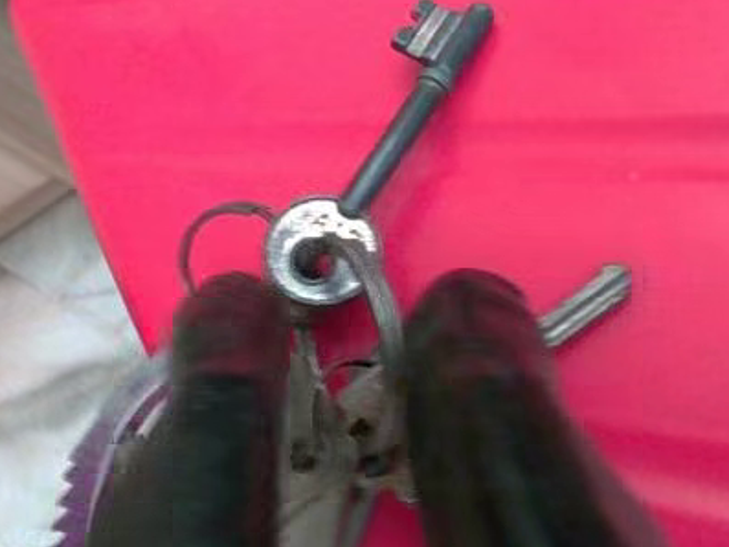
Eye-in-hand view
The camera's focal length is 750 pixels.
Tell me the distance from the viewpoint to the point at (630, 178). Measure in inches. Digits only.
Answer: 4.5
depth from camera for the point at (292, 256)
Measure in inches. Digits only.
Answer: 4.6
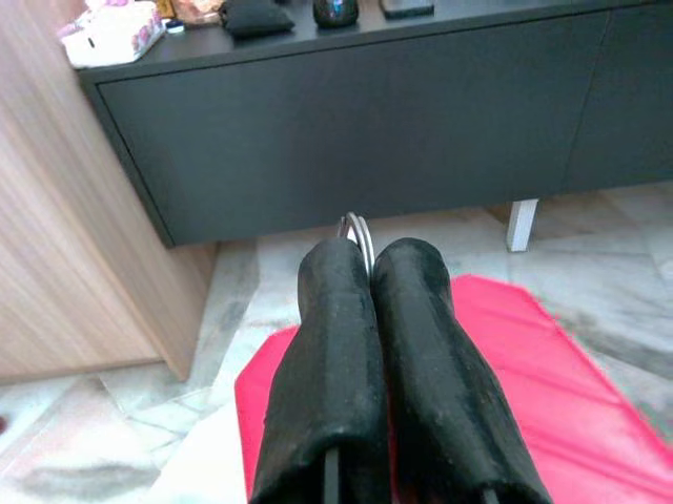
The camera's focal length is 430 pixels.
Tell me the distance from the viewpoint to the point at (28, 203). Measure in inches. Digits only.
Answer: 21.6
depth from camera for the point at (99, 436)
Measure in inches. Digits only.
Answer: 30.6
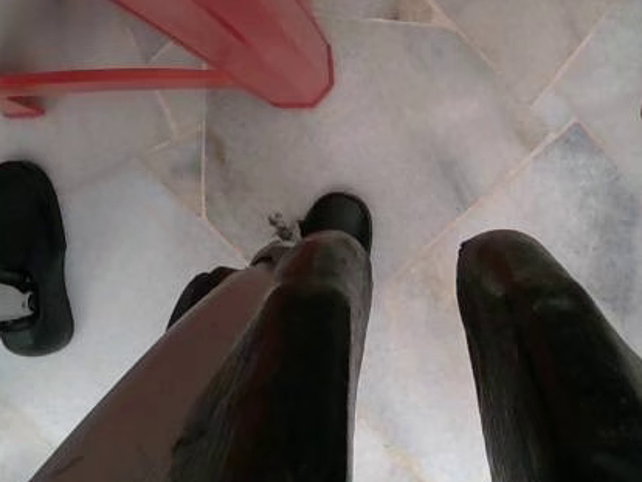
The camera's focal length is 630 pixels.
Tell me the distance from the viewpoint to the point at (379, 445). Measure in inches. Digits only.
Answer: 26.6
depth from camera for the floor at pixel (506, 81)
Measure in inches. Digits only.
Answer: 24.4
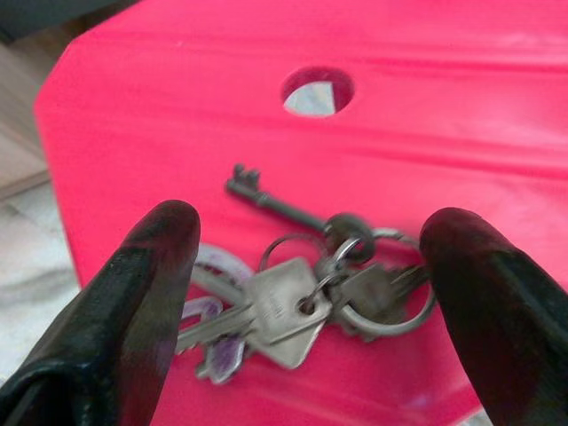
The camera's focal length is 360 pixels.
Tell me the distance from the viewpoint to the keys at pixel (307, 293). Measure in inches. Digits only.
Answer: 4.2
depth from camera for the point at (453, 108)
Measure in inches. Digits only.
Answer: 5.4
